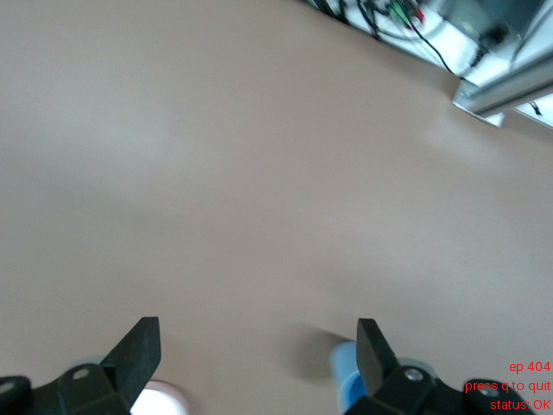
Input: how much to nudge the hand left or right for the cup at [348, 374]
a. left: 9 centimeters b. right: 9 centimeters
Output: b. right: 9 centimeters
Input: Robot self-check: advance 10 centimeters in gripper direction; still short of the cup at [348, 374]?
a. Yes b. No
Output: a. Yes
